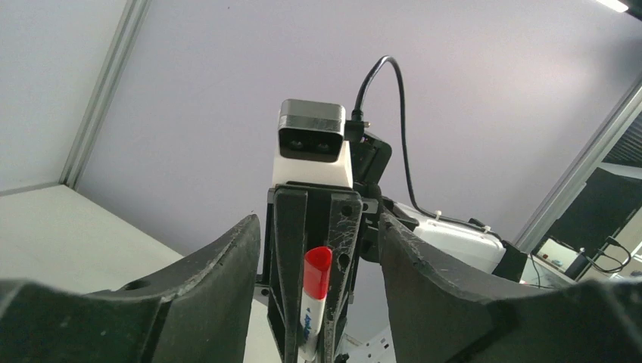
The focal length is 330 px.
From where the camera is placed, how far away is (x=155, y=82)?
0.77 metres

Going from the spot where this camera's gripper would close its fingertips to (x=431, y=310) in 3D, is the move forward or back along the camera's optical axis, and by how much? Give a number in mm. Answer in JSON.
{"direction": "back", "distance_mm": 73}

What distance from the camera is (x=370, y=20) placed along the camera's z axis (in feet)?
2.31

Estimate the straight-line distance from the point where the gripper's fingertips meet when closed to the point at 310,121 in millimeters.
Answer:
78

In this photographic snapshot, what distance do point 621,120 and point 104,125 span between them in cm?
117.4

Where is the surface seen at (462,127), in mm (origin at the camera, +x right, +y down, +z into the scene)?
(311, -124, 722)

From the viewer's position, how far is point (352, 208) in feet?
0.71

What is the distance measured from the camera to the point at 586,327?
36 millimetres

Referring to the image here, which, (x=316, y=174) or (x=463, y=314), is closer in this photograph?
(x=463, y=314)

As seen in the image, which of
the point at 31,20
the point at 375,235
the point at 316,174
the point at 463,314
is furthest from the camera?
the point at 31,20

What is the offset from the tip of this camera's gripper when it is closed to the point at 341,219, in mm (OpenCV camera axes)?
(14, 7, 66)

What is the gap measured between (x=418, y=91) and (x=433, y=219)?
1.324 ft

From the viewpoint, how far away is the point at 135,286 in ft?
0.24

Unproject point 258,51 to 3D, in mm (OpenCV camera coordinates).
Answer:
(-146, -298, 736)

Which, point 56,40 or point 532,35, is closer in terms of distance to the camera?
point 56,40

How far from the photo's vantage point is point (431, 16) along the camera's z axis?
27.20 inches

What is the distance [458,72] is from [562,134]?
0.27 metres

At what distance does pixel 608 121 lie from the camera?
27.10 inches

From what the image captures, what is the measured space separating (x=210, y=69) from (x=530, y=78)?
0.71 m

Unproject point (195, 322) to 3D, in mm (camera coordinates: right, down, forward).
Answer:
(-28, 31, 72)

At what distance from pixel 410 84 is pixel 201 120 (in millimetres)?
493

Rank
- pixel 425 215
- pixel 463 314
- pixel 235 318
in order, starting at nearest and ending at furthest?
pixel 463 314 → pixel 235 318 → pixel 425 215

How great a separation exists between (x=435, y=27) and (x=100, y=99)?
79.0 cm

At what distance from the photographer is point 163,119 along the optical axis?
2.566 ft

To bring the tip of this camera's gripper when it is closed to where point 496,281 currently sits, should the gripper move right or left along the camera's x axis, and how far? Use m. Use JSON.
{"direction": "right", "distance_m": 0.042}

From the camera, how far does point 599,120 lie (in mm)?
693

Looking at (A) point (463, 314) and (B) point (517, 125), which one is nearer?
(A) point (463, 314)
